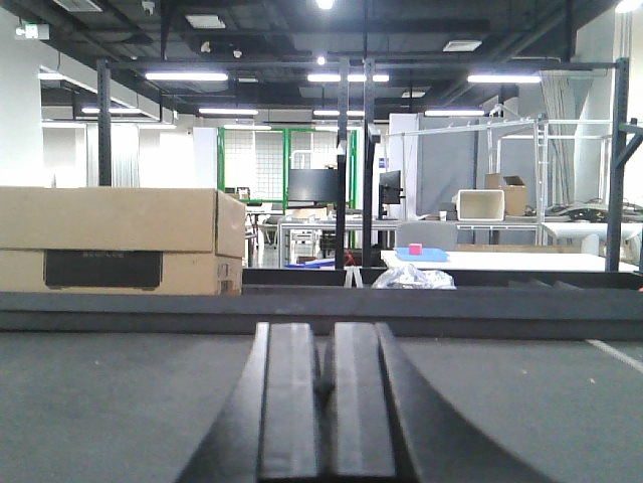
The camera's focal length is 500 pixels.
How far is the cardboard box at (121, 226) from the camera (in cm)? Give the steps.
Actual size ≈ 20.8 cm
Edge pixels: (120, 293), (122, 188)
Size in pixels = √((122 − 120)² + (293 − 188)²) = 105 px
Distance from the camera = focal length × actual size / size in pixels = 500 × 20.8 / 105 = 99.0 cm
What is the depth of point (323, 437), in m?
0.081
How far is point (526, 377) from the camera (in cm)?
72.7
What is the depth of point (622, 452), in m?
0.507
